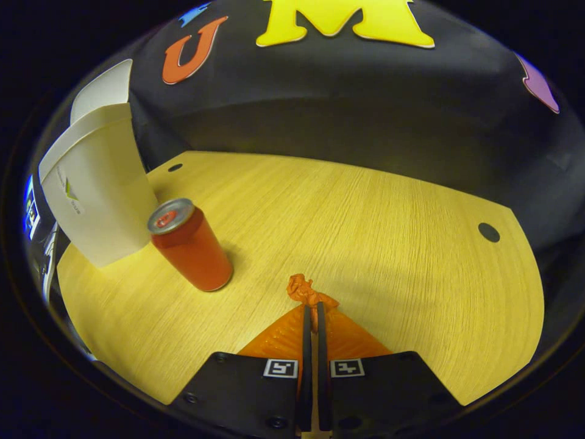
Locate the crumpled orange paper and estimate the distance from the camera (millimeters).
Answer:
(302, 286), 168 millimeters

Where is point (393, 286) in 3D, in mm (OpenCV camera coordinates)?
(118, 91, 195)

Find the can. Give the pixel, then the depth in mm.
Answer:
[191, 246], 162 mm

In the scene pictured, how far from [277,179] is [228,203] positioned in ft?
0.406

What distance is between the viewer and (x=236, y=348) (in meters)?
0.154

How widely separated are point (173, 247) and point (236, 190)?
0.843 ft

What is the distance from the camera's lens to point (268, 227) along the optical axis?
0.296 m

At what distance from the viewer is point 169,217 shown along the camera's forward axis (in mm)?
157

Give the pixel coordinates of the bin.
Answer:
(95, 195)

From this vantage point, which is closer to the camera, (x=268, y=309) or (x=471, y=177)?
(x=268, y=309)

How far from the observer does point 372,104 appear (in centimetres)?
29.5

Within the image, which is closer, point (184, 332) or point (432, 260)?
point (184, 332)

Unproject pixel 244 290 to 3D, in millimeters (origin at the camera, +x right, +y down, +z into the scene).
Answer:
(-59, 95, 214)

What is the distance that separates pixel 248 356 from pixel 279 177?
0.389 metres

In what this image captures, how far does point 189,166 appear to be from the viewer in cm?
54.1

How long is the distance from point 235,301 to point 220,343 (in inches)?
2.45

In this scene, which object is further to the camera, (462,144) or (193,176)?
(193,176)

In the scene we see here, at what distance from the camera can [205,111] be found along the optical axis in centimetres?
44.2

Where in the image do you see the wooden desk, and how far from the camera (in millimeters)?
(363, 231), 272 millimeters

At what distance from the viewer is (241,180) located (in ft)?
1.395

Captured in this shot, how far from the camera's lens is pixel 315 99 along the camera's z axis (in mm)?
335
